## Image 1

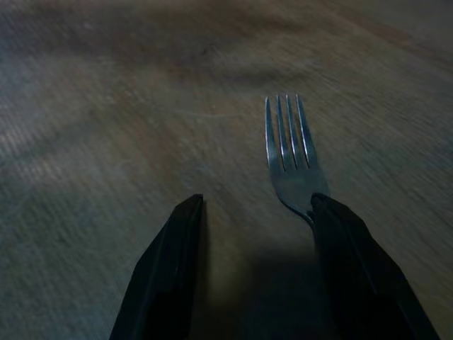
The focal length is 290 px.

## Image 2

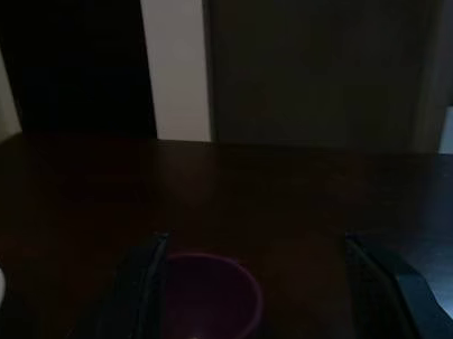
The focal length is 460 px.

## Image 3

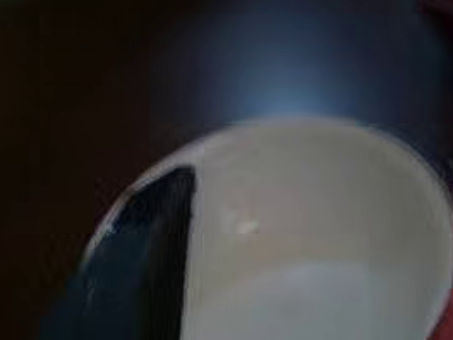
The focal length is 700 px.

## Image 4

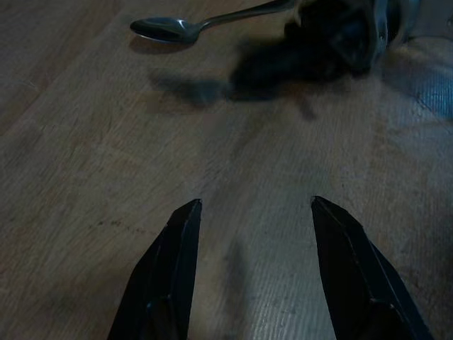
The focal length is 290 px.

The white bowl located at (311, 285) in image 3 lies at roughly 30 cm from the camera.
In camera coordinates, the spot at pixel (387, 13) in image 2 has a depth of 85 cm.
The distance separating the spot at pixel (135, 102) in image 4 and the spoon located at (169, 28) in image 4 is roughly 7 cm.
